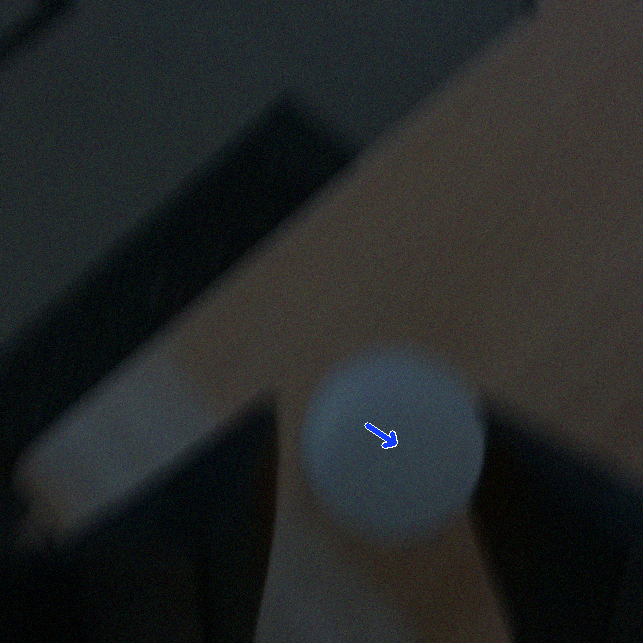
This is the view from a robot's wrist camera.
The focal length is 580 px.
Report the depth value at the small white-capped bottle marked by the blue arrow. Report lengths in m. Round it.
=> Looks like 0.08 m.
